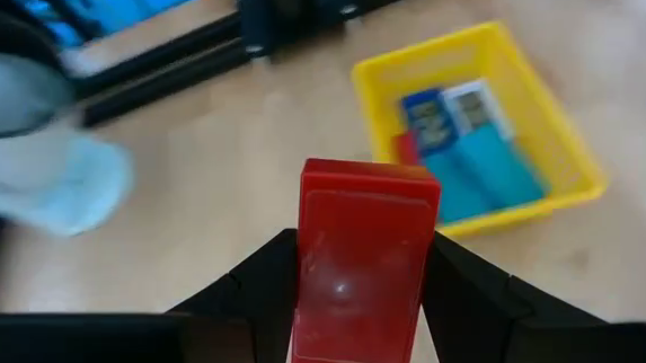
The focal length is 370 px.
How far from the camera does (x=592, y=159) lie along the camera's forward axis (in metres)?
0.265

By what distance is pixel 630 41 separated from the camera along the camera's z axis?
0.303 metres

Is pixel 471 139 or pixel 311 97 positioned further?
pixel 311 97

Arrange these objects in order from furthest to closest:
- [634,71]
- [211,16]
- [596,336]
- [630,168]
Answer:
[211,16] → [634,71] → [630,168] → [596,336]

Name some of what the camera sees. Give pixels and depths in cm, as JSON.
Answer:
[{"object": "red block", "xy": [360, 264], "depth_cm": 9.2}]

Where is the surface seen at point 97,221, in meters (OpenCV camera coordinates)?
(-0.227, 0.040, 0.364)

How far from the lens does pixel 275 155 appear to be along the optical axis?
350 mm

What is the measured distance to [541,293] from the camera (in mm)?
67

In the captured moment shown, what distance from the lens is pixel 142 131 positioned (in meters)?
0.421

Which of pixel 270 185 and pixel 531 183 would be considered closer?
pixel 531 183

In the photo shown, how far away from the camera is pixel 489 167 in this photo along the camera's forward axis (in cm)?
27.7

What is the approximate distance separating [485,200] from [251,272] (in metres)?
0.234

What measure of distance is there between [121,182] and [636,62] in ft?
1.576

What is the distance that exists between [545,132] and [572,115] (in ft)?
0.202

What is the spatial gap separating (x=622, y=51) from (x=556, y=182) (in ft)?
0.498

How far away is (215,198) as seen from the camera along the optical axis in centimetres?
34.5

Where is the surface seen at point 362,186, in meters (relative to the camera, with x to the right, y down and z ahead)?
(0.009, 0.001, 0.086)

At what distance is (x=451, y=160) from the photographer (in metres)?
0.288
